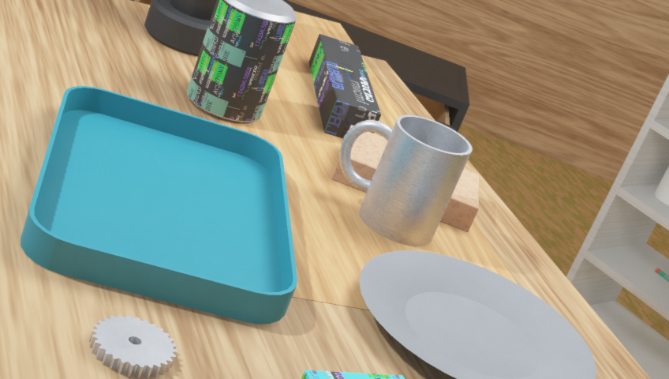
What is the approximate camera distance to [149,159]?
972 millimetres

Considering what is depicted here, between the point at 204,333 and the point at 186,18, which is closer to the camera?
the point at 204,333

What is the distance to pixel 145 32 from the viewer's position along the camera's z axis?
124.3cm

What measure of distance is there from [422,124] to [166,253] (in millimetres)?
287

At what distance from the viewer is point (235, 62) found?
1.080 meters

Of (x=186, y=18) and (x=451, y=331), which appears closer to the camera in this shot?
(x=451, y=331)

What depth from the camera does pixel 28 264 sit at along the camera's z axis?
0.779 metres

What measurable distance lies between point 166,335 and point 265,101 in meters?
0.415

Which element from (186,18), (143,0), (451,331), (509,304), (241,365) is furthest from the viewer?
(143,0)

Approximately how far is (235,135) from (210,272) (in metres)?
0.217

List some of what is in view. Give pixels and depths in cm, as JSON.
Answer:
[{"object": "tray", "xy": [163, 208], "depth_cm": 90.7}, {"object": "plate", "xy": [471, 319], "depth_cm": 92.3}]

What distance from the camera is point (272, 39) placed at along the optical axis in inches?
42.44

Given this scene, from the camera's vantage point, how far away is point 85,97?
39.57 inches

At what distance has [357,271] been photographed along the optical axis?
93.6 centimetres

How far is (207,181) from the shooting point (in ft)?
3.196

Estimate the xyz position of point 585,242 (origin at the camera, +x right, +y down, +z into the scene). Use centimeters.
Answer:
(55.5, 11.6, 265.0)

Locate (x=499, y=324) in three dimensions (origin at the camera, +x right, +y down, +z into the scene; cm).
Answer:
(12.9, 10.5, 93.3)

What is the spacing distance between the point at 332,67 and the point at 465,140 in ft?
0.864
